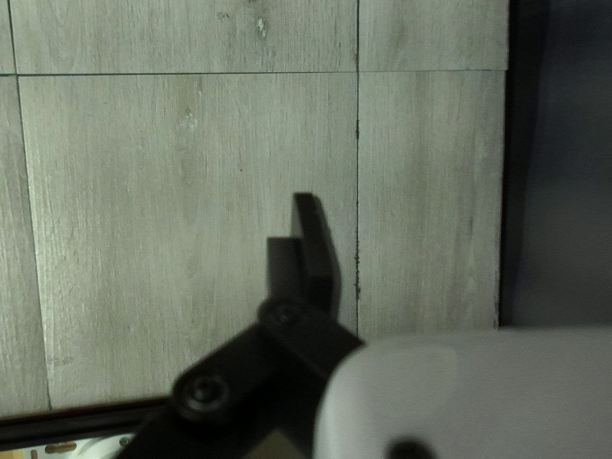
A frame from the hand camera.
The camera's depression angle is 69 degrees.
